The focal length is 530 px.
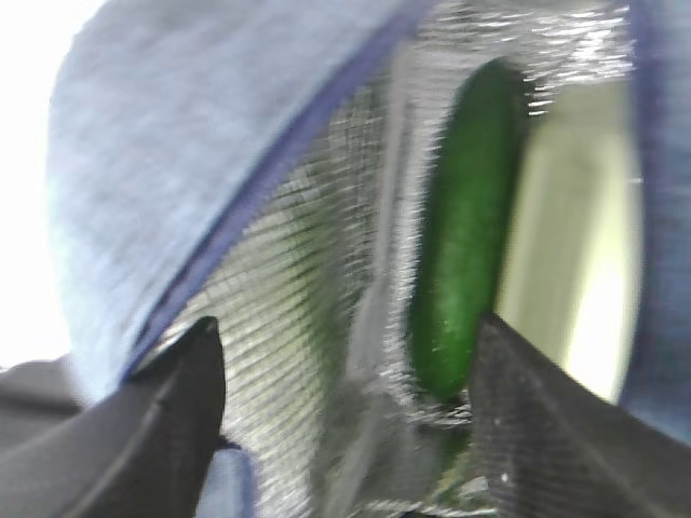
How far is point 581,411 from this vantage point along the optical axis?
3.15 inches

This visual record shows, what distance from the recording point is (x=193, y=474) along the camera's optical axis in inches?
3.92

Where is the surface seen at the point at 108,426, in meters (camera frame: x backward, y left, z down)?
(-0.075, 0.034, 0.026)

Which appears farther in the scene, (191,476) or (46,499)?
(191,476)

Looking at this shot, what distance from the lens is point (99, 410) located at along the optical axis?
8.0cm

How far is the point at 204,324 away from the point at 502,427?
6.2 centimetres

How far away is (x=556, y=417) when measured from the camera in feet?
0.256

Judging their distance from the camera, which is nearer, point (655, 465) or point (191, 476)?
point (655, 465)

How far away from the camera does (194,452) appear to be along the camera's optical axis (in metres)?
0.100

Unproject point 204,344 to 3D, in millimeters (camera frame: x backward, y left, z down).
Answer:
(-103, 28, 20)

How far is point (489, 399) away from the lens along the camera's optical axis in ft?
0.343

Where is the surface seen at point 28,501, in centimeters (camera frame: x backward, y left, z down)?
(-5.7, 3.4, 2.8)

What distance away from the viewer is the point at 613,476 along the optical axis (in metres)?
0.063

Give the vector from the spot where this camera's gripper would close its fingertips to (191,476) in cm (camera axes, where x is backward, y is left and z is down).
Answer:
(2.3, 2.8, 1.8)

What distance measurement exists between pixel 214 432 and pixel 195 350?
0.078 ft

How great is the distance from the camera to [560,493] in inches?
2.94

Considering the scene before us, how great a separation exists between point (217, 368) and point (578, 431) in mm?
71

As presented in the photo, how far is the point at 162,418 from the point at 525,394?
5.8 centimetres

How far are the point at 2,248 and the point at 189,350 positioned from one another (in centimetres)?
25.5

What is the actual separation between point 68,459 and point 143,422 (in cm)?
1.1

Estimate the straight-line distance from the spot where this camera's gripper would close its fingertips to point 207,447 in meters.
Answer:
0.034

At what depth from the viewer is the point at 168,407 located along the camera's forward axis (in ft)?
0.283

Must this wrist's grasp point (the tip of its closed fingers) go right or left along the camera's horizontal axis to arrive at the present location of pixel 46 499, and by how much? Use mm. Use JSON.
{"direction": "left", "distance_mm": 31}
